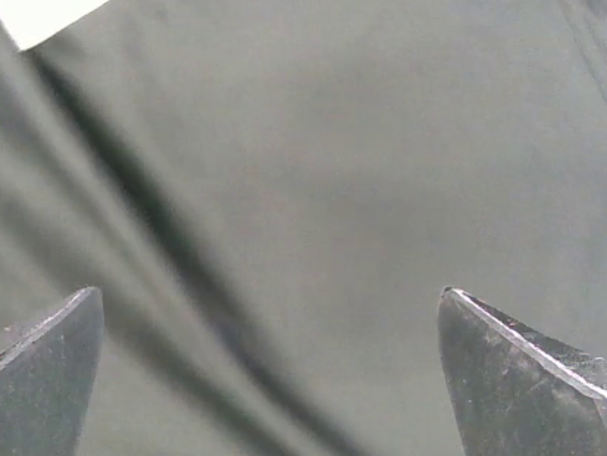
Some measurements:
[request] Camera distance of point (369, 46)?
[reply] 9.4 inches
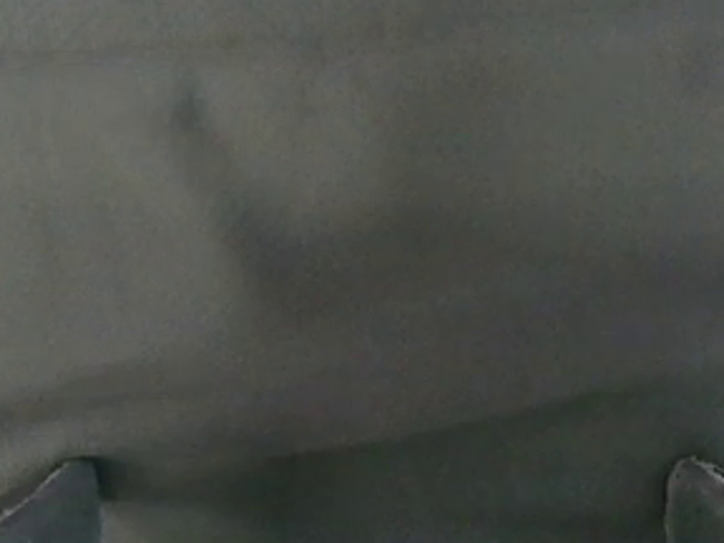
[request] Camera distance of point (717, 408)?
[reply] 5.6 inches
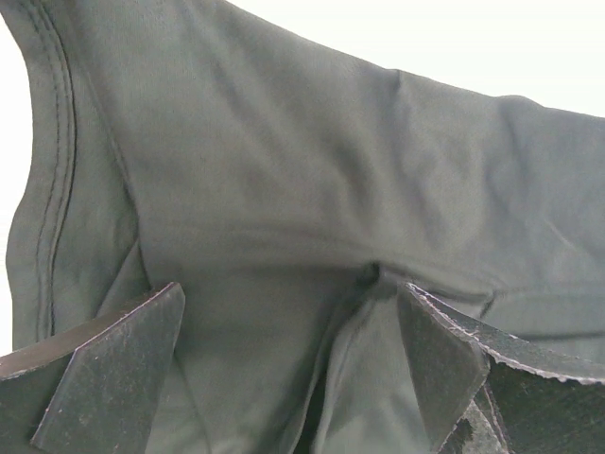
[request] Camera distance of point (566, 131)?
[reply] 7.7 inches
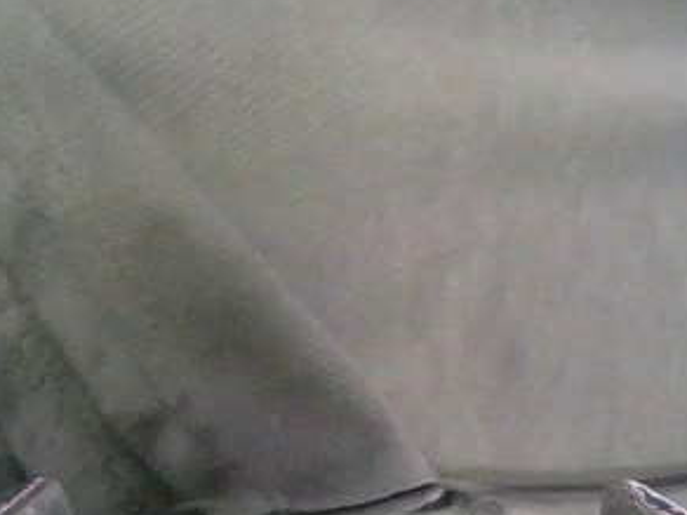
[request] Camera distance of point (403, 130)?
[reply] 7.3 inches
